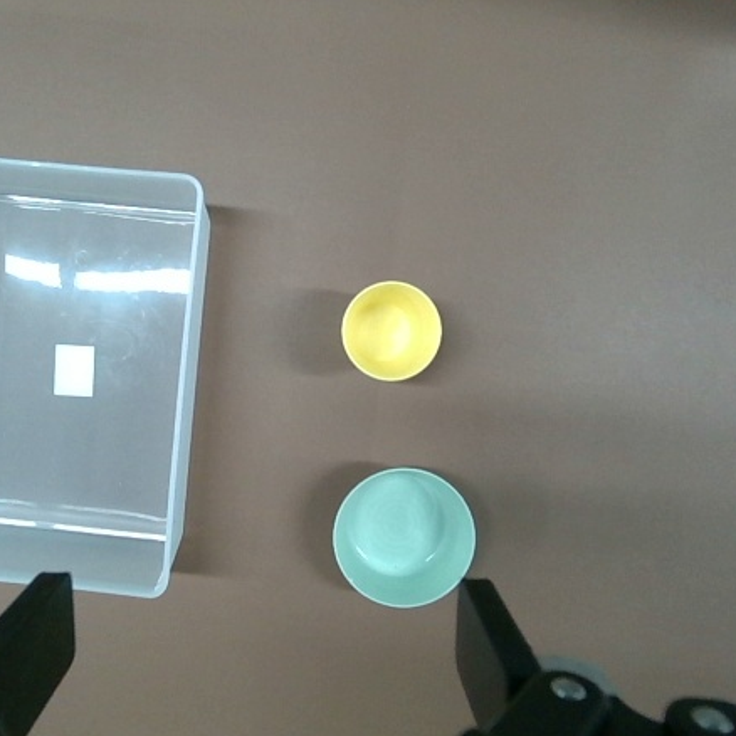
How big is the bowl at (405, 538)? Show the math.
Actual size ≈ 12.7 cm
Edge pixels: (331, 537), (476, 537)
Size in pixels = 476 − 331 = 145 px
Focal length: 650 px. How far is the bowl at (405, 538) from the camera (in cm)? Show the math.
Distance = focal length × actual size ÷ size in pixels = 650 × 12.7 ÷ 145 = 56.9 cm
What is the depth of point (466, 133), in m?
0.581
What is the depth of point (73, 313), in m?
0.587
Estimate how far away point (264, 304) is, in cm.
58.8
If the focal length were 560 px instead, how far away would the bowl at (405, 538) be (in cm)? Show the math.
Distance = focal length × actual size ÷ size in pixels = 560 × 12.7 ÷ 145 = 49.0 cm
